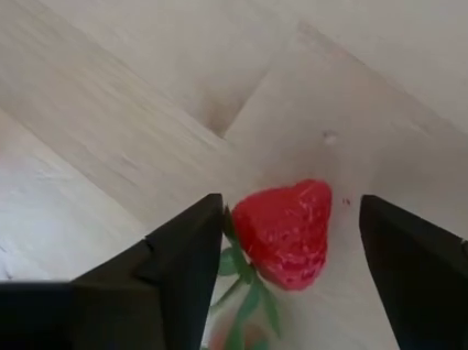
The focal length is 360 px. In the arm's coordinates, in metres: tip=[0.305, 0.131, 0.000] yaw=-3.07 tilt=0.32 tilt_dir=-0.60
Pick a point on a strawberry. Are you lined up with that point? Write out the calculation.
Strawberry: pixel (285, 233)
Going straight down, the gripper lands at: (295, 211)
Error right in the picture ≈ 0.000 m
Error up in the picture ≈ -0.002 m
Picture right, in the arm's axes = (cos(yaw), sin(yaw)) = (cos(-3.07), sin(-3.07)) = (-0.997, -0.072)
Picture up, in the arm's axes = (-sin(yaw), cos(yaw)) = (0.072, -0.997)
Move = error right × picture right + error up × picture up = 0.000 × (-0.997, -0.072) + (-0.002) × (0.072, -0.997) = (0.000, 0.002) m
Target = tip + move = (0.305, 0.131) + (0.000, 0.002) = (0.305, 0.133) m
Length of the move = √(0.000² + 0.002²) = 0.002 m
Lined up (within 0.02 m)? 0.002 < 0.02, so yes
